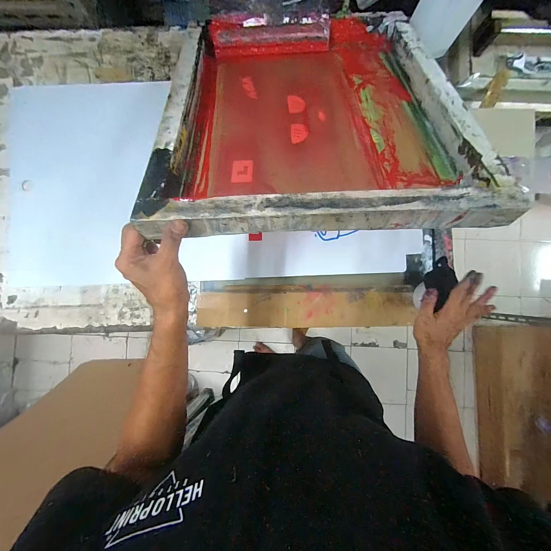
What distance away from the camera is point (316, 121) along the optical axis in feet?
1.389

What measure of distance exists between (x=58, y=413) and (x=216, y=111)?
4.491 feet

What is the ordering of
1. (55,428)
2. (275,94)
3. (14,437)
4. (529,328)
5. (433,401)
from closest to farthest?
1. (433,401)
2. (275,94)
3. (14,437)
4. (55,428)
5. (529,328)

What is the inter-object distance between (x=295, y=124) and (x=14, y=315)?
2.391 ft

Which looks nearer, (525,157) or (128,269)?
(128,269)

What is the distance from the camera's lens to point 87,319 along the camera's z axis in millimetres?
576

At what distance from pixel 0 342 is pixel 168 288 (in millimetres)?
1743

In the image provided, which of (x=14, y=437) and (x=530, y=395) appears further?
(x=530, y=395)

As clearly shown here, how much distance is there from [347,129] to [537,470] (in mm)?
1840

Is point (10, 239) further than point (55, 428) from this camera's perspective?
No

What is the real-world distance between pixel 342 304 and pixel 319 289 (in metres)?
0.060

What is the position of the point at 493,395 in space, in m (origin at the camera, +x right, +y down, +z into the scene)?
(1.113, 0.611, 1.294)

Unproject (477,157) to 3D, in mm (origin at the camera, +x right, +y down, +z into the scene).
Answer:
(255, -149, 319)

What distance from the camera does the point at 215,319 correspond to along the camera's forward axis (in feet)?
1.883

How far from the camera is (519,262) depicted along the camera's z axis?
1244 millimetres

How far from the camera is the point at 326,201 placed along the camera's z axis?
0.962 ft

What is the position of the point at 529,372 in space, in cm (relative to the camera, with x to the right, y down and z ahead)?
(125.5, 47.9, 124.9)

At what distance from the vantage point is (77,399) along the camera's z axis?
3.847ft

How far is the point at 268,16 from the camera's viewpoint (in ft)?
1.653

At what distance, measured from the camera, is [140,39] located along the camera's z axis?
57.5cm

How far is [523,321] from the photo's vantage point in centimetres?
118.0

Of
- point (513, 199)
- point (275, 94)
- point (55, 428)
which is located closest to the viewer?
point (513, 199)

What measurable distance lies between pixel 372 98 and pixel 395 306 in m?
0.413
